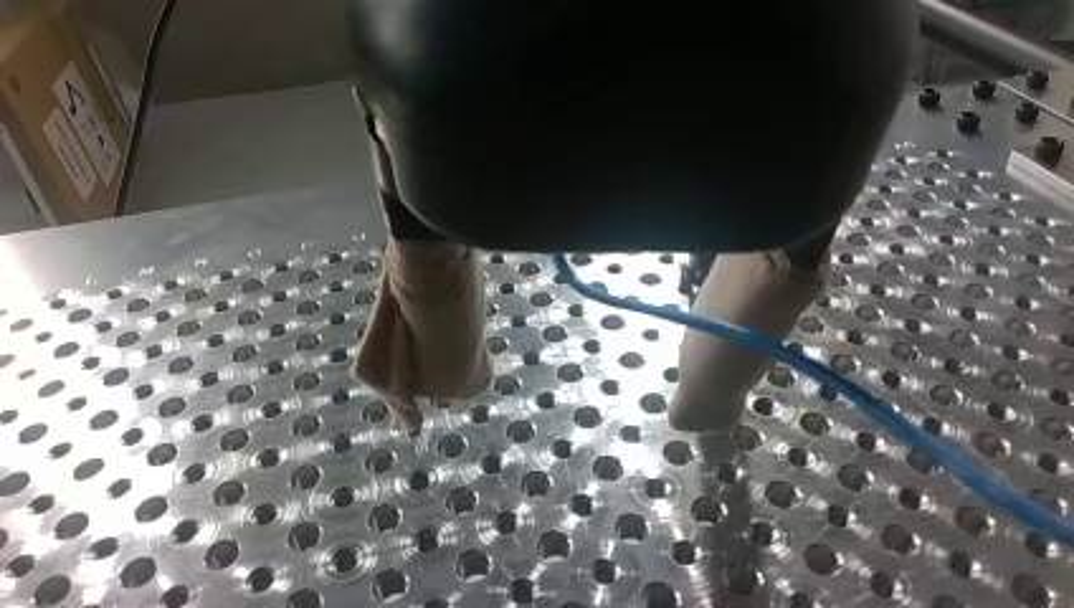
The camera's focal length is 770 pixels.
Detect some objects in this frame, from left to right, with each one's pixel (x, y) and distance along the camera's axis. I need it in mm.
1. brown cardboard box: [62, 125]; 1576 mm
2. black bolt: [928, 97]; 373 mm
3. black bolt: [968, 122]; 349 mm
4. black bolt: [1027, 112]; 352 mm
5. black bolt: [1034, 79]; 379 mm
6. black bolt: [1047, 150]; 312 mm

